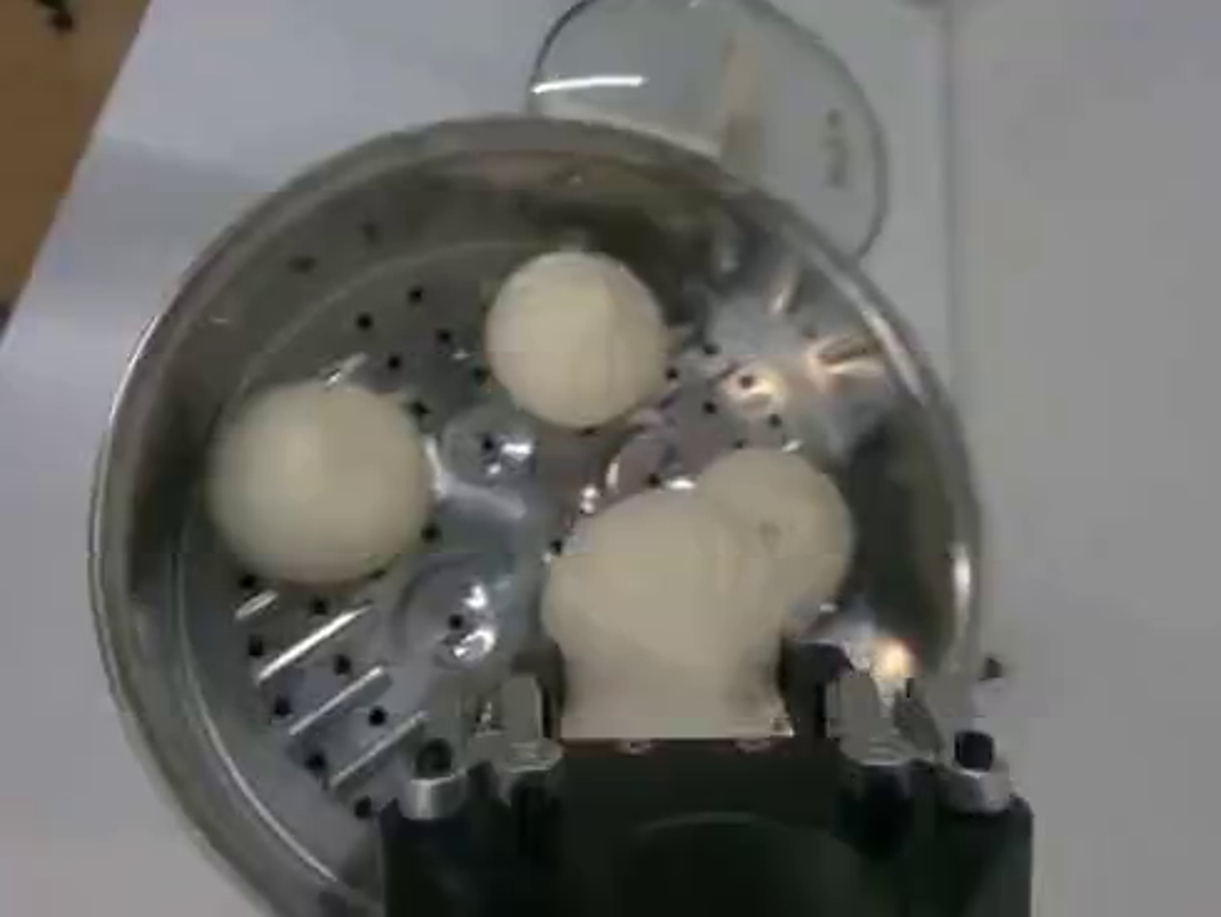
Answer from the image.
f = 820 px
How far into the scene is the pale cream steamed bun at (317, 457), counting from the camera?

Roughly 27.0cm

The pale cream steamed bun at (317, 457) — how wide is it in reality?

Roughly 7.8cm

